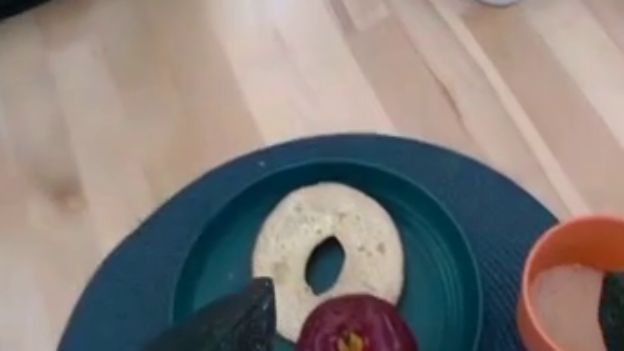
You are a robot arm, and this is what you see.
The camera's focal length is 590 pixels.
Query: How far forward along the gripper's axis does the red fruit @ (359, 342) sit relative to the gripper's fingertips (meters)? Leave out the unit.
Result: 0.164
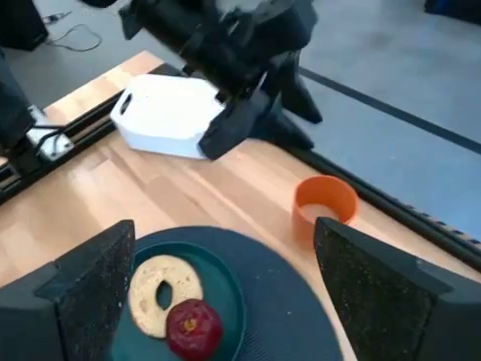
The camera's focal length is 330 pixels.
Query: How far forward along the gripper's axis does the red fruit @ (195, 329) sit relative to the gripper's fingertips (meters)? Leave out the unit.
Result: 0.177
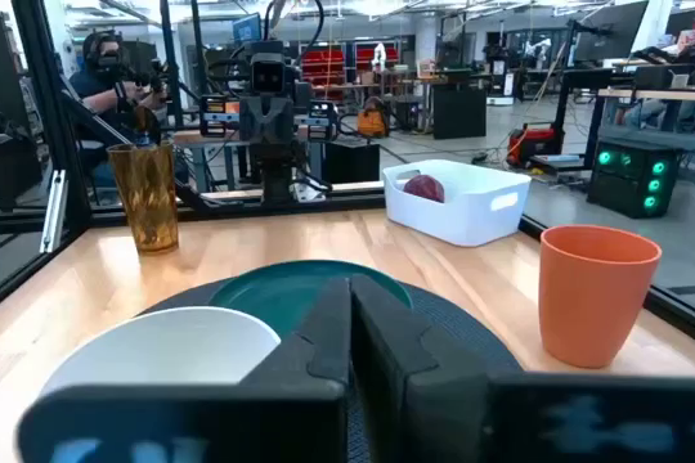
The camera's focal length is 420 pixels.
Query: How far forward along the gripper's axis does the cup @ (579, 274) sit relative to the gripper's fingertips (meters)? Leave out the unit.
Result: 0.183
